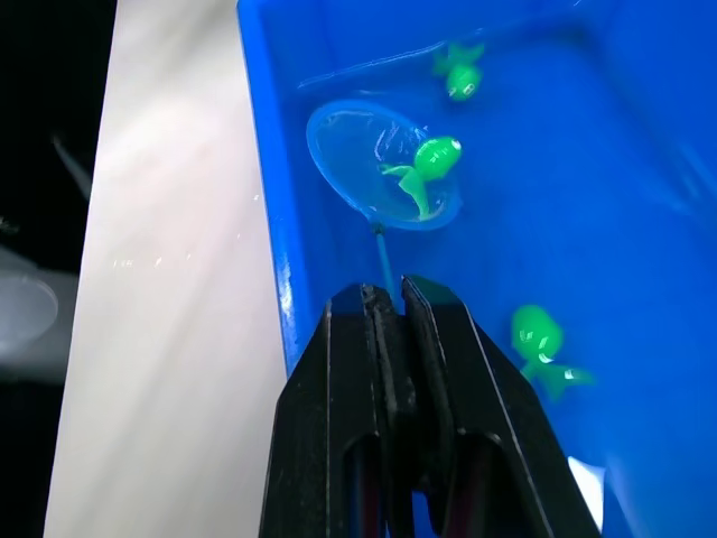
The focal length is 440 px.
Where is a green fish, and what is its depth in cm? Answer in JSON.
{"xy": [437, 156], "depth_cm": 19.0}
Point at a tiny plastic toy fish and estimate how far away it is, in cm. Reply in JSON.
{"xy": [536, 333], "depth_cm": 16.6}
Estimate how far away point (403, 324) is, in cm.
7.7
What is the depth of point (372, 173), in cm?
19.0
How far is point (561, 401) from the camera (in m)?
0.16
